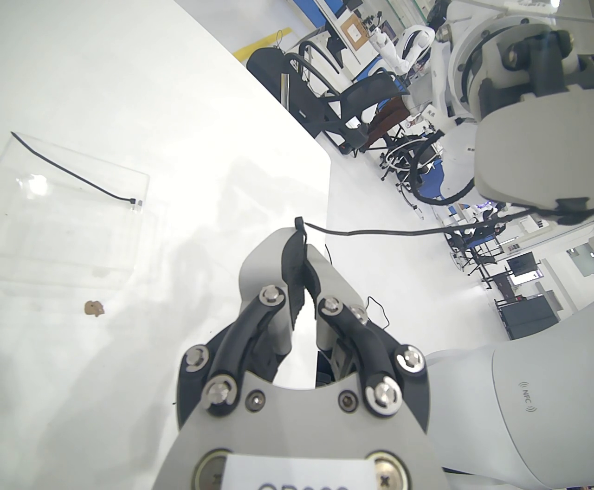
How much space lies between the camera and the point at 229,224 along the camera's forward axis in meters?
0.28

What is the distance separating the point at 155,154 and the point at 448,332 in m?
3.43

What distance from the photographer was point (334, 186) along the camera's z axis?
7.955ft

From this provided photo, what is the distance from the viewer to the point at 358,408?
0.186ft

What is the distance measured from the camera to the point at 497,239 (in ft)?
15.95

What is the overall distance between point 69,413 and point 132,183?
0.650ft

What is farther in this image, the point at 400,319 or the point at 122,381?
the point at 400,319

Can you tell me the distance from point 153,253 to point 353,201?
8.301 feet

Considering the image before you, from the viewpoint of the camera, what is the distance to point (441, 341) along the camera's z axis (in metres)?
2.50

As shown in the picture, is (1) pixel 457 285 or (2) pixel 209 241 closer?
(2) pixel 209 241

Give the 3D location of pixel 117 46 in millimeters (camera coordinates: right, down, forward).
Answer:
(-251, -270, 272)

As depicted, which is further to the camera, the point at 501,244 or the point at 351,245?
the point at 501,244

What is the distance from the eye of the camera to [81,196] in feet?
0.61

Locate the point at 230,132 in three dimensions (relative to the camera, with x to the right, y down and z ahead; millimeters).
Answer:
(-120, -189, 368)

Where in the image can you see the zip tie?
[371, 231]

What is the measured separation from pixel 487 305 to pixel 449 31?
593.5 cm

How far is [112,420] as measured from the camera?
0.456ft

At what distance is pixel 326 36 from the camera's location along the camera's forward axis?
6.195ft
